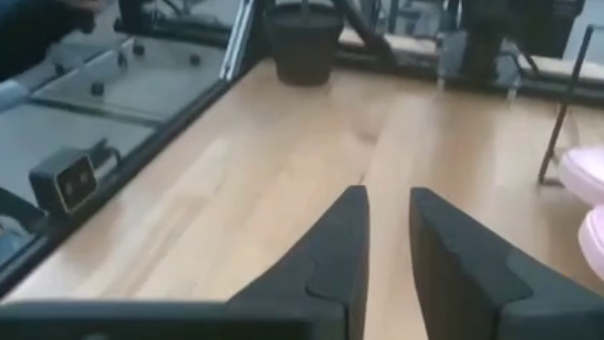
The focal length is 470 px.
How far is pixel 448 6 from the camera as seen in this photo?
1.852 feet

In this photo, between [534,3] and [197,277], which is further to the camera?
[534,3]

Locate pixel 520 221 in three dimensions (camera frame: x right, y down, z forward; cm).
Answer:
(21.7, 5.1, 45.1)

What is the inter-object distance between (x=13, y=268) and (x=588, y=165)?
0.493m

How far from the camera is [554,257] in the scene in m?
0.411

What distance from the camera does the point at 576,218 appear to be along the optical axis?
0.454m

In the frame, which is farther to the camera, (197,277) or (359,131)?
(359,131)

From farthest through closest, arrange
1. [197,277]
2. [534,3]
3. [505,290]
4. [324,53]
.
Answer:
[324,53] > [534,3] > [197,277] > [505,290]

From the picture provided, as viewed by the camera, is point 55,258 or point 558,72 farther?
point 558,72

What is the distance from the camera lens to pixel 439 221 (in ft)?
0.288

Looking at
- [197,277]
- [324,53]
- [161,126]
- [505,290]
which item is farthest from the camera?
[324,53]

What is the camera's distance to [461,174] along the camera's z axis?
1.690 ft

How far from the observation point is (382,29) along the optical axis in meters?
0.737

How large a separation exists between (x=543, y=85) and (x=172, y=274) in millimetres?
581

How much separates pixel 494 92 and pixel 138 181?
20.10 inches

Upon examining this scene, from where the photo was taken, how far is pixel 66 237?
43.4 centimetres

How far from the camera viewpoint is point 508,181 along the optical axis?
503 mm

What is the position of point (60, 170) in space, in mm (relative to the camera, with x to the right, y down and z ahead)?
(-208, -1, 425)

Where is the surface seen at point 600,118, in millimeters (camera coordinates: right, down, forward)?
(420, -72, 617)

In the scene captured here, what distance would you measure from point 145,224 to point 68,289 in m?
0.083

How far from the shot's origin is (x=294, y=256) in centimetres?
7.6

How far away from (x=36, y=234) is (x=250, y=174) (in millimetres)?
200

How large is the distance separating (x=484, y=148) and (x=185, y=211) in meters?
0.353
